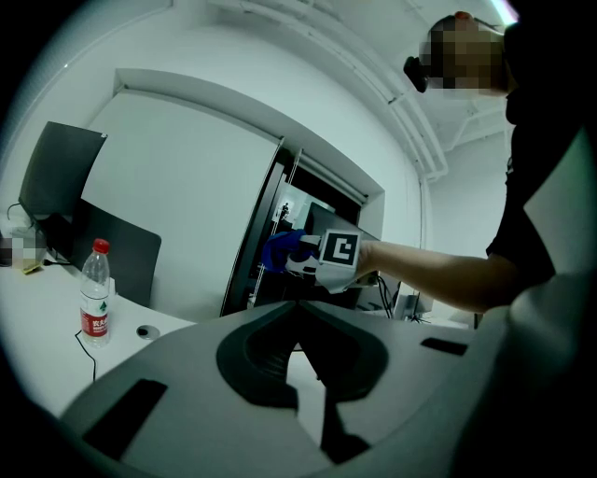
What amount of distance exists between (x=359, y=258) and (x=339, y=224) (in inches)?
8.63

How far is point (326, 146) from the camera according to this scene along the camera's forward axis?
766 millimetres

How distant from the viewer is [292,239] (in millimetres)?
285

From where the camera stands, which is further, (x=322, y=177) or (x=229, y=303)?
(x=322, y=177)

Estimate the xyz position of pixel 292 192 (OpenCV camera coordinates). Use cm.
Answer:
(-3.2, -27.7, 90.7)

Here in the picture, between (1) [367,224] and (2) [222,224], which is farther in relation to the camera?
(1) [367,224]

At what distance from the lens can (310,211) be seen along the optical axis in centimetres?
35.3

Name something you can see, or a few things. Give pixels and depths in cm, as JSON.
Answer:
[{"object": "cloth", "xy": [277, 248], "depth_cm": 28.6}]

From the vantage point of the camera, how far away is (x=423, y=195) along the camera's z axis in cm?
156.1

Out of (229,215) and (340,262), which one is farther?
(229,215)

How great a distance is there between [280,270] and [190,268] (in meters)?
0.498

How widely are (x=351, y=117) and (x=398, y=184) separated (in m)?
0.789

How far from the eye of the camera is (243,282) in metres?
0.697

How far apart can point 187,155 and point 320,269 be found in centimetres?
77.6

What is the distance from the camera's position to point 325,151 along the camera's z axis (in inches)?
31.83

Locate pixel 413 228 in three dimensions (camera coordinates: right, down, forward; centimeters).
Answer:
(132.7, -7.1, 133.3)

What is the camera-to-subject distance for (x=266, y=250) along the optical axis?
288 millimetres

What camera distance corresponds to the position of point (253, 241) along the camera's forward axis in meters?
0.738
